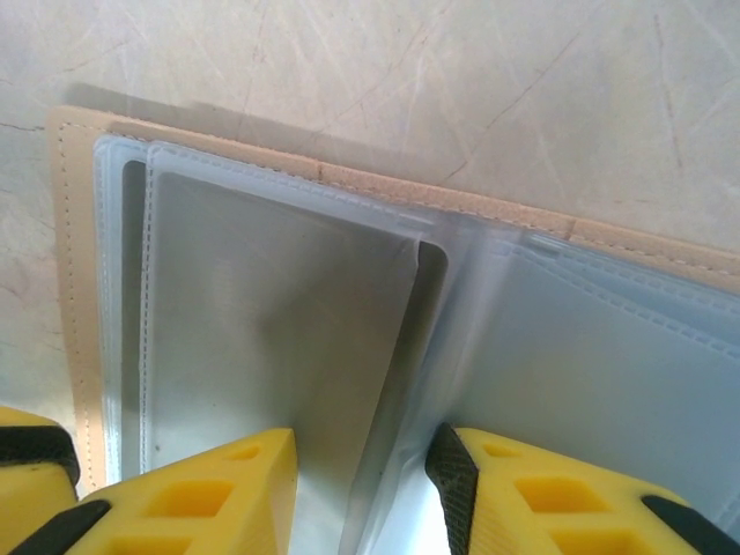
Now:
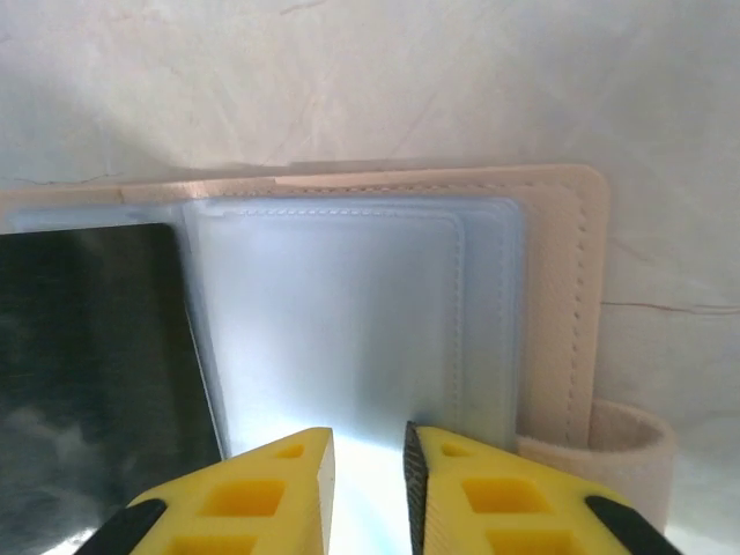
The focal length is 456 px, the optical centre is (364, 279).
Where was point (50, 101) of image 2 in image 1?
[52, 22]
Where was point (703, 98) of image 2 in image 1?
out of view
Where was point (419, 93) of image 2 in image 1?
[556, 34]
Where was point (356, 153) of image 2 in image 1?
[468, 101]
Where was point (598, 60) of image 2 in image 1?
out of view
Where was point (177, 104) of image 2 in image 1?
[237, 34]
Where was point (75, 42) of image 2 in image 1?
out of view
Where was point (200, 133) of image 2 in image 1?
[264, 71]
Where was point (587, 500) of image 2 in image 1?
on the gripper
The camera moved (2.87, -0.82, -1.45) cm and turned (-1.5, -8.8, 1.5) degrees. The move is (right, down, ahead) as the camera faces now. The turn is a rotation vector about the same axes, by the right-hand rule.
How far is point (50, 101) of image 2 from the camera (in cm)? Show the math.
Match in image 1: (52, 22)
Lens distortion: small
Corrected for the turn = (52, 22) rotated by (1.5, 8.8, -1.5) degrees = (136, 36)
Parallax in x = 136 - 50 = 86 px
Pixels from centre = 136 - 364 = -228 px
Depth = (focal length * move right - pixels from centre * move ahead) / parallax = (456 * 2.87 - (-228) * (-1.45)) / 86 = (1308.72 - 330.6) / 86 = 978.12 / 86 = 11.4 cm
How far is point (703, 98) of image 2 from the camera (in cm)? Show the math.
Match in image 1: out of view, so can't triangulate
Estimated depth: about 6.2 cm
